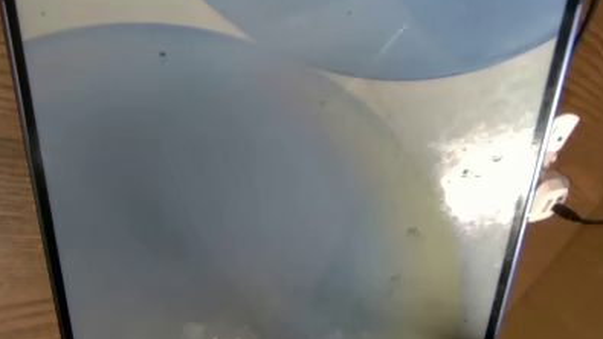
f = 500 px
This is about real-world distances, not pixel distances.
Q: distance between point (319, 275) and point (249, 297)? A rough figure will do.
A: Roughly 12 millimeters.
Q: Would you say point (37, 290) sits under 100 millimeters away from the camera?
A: No.
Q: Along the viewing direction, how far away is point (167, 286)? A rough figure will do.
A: Roughly 79 millimeters.
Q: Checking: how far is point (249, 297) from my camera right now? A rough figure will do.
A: Roughly 81 millimeters.
